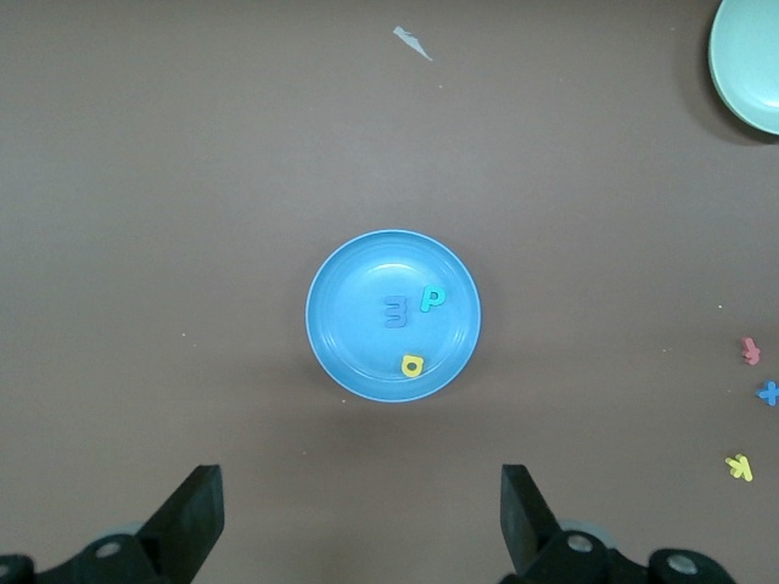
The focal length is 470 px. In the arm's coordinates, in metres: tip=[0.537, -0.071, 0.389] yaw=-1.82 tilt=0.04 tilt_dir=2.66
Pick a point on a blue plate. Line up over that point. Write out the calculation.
Blue plate: pixel (393, 310)
Where the gripper would land: (387, 310)
Error right in the image ≈ 0.007 m
Error up in the image ≈ 0.000 m
Image right, in the arm's axes = (cos(yaw), sin(yaw)) = (cos(-1.82), sin(-1.82)) = (-0.247, -0.969)
Image up, in the arm's axes = (-sin(yaw), cos(yaw)) = (0.969, -0.247)
Move = error right · image right + error up · image up = 0.007 · (-0.247, -0.969) + 0.000 · (0.969, -0.247) = (-0.002, -0.007) m
New position = tip + move = (0.537, -0.071) + (-0.002, -0.007) = (0.535, -0.078) m
Distance to move = √((-0.002)² + (-0.007)²) = 0.007 m
Lined up before the move (within 0.02 m)? 0.007 < 0.02, so yes
